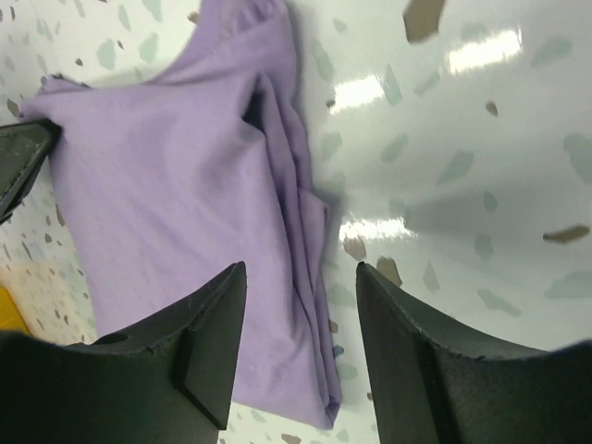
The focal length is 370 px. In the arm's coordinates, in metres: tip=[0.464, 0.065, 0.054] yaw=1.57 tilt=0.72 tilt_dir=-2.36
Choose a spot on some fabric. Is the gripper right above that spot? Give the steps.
Fabric: pixel (181, 168)
Spot straight below the gripper: (347, 234)
Offset right in the picture ≈ -0.082 m
Offset up in the picture ≈ 0.029 m
Picture right, in the arm's axes = (cos(yaw), sin(yaw)) = (cos(1.57), sin(1.57)) = (0.001, 1.000)
Picture up, in the arm's axes = (-sin(yaw), cos(yaw)) = (-1.000, 0.001)
Move = offset right × picture right + offset up × picture up = -0.082 × (0.001, 1.000) + 0.029 × (-1.000, 0.001) = (-0.029, -0.082) m
Target = tip + move = (0.464, 0.065) + (-0.029, -0.082) = (0.435, -0.017) m
Distance to move = √((-0.029)² + (-0.082)²) = 0.087 m
Lined up (within 0.02 m)? 0.087 ≥ 0.02, so no
